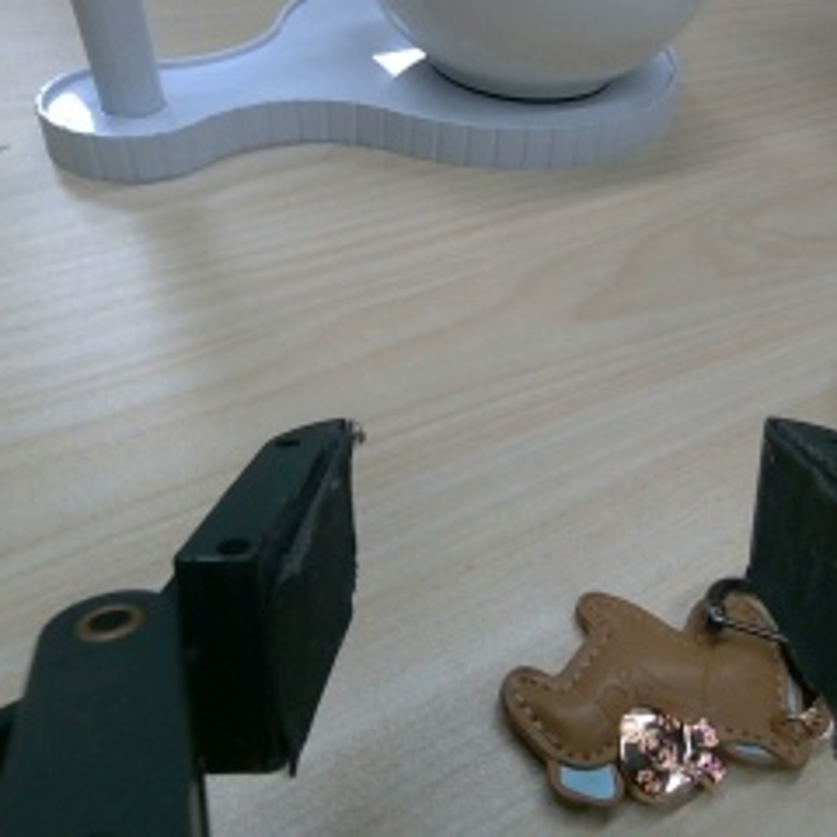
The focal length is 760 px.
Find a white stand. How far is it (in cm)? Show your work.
Position in the image: (329, 81)
Endpoints: (40, 90), (671, 90)
Size in pixels = 671 - 40 = 631 px
Actual size: about 22.5 cm
Distance = focal length * actual size / size in pixels = 760 * 22.5 / 631 = 27.1 cm
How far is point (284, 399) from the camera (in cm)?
18.0
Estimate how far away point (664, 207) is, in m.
0.261
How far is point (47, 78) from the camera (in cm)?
28.2
